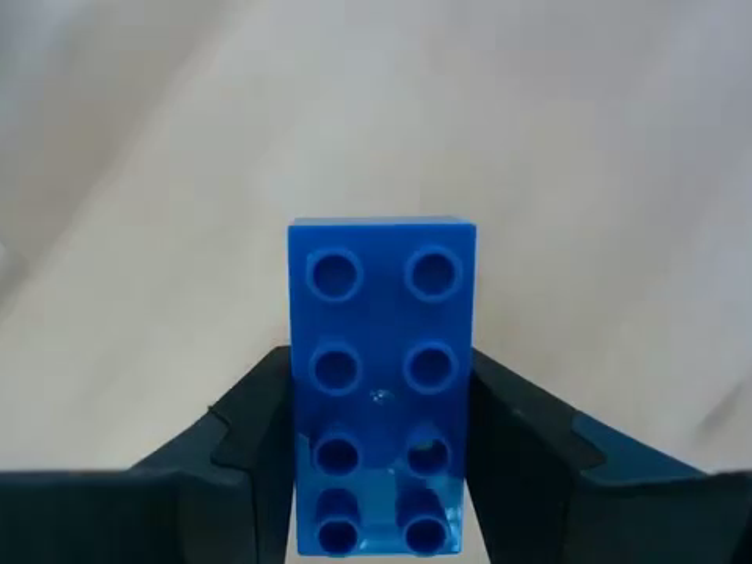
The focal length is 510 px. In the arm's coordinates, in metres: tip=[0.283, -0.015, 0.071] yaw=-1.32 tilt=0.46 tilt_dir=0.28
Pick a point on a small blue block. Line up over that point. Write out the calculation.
Small blue block: pixel (379, 271)
Where the gripper would land: (371, 376)
Offset right in the picture: about 0.000 m
Offset up in the picture: about 0.019 m
Picture right, in the arm's axes = (cos(yaw), sin(yaw)) = (cos(-1.32), sin(-1.32)) = (0.248, -0.969)
Picture up, in the arm's axes = (-sin(yaw), cos(yaw)) = (0.969, 0.248)
Move = offset right * picture right + offset up * picture up = 0.000 * (0.248, -0.969) + 0.019 * (0.969, 0.248) = (0.018, 0.005) m
Goal = tip + move = (0.283, -0.015) + (0.018, 0.005) = (0.301, -0.010) m
Length of the move = sqrt(0.018^2 + 0.005^2) = 0.019 m
Already lined up (within 0.02 m)? 0.019 < 0.02, so yes
